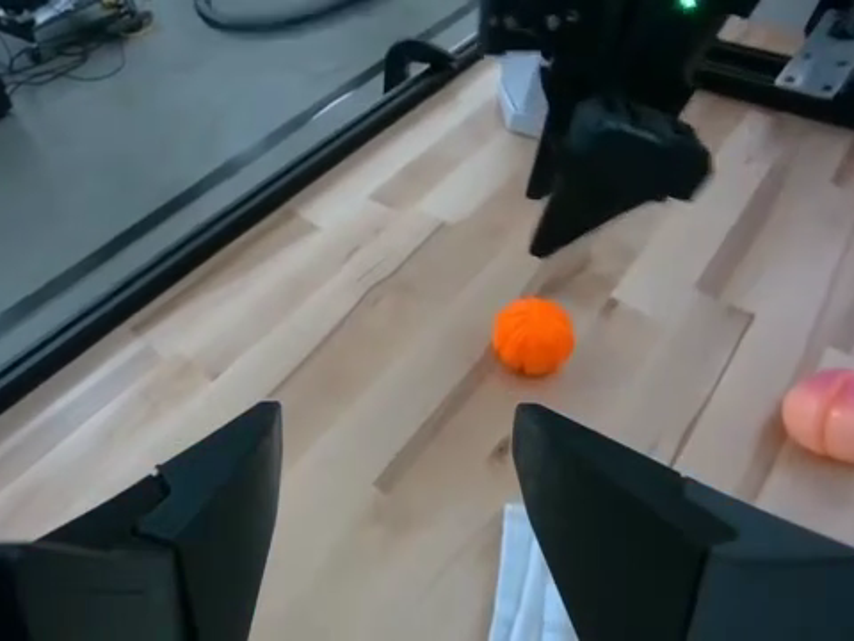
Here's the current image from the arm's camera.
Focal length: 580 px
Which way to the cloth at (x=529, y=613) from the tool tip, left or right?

Right.

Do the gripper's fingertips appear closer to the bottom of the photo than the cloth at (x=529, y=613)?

No.

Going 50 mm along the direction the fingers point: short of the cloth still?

Yes

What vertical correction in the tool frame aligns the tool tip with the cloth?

Just 161 mm down.

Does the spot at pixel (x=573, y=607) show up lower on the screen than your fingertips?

Yes.

